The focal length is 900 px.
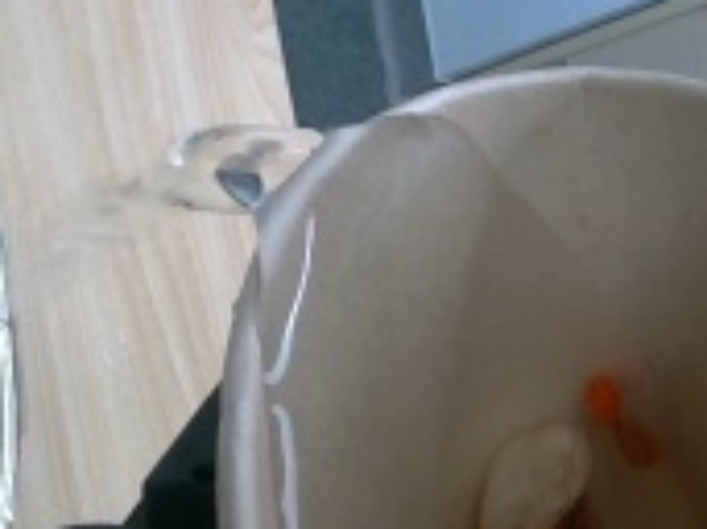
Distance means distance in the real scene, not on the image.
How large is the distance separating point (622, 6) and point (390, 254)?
148.8 cm

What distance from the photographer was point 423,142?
0.307 feet

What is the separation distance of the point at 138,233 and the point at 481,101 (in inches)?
13.43

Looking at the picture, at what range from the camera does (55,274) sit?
0.384m

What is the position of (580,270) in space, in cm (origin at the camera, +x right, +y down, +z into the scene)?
(3.0, 0.1, 11.5)

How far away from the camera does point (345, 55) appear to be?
1609mm

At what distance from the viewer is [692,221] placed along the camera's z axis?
10.3cm

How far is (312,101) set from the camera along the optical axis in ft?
4.987

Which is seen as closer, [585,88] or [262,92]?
[585,88]

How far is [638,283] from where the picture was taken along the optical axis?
114 millimetres

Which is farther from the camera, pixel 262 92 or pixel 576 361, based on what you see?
pixel 262 92

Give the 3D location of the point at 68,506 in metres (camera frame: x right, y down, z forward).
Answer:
(-0.109, 0.094, 0.364)

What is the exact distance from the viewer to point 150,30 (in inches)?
17.80

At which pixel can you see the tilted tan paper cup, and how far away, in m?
(647, 456), 0.128 m

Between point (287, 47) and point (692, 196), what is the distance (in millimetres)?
1450

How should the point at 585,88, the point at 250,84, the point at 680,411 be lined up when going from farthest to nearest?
1. the point at 250,84
2. the point at 680,411
3. the point at 585,88

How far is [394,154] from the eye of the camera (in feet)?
0.300

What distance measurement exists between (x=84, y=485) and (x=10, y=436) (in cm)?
16.6
